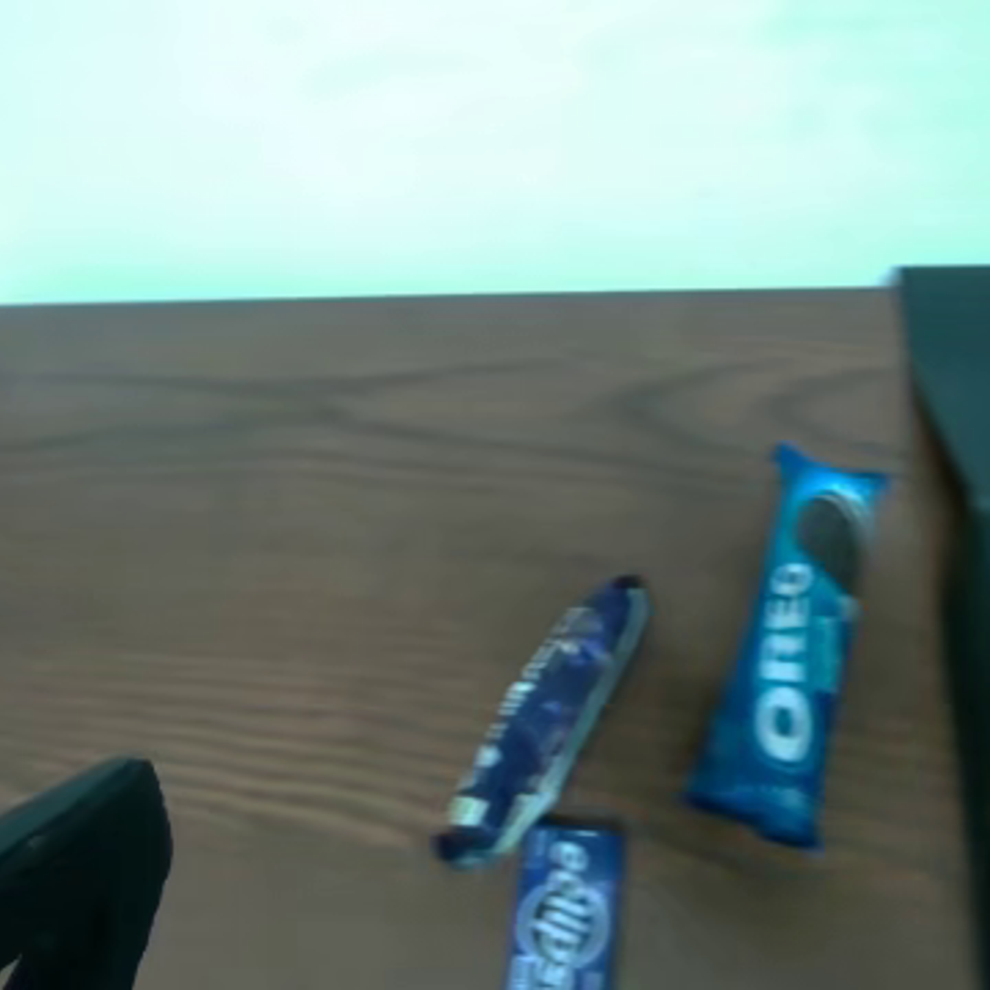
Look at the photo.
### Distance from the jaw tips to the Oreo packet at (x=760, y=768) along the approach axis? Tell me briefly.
Still 19.0 centimetres.

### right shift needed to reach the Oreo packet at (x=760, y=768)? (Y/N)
Y

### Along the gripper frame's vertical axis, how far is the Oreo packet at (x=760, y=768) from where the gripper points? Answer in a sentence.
Move 17.1 centimetres down.

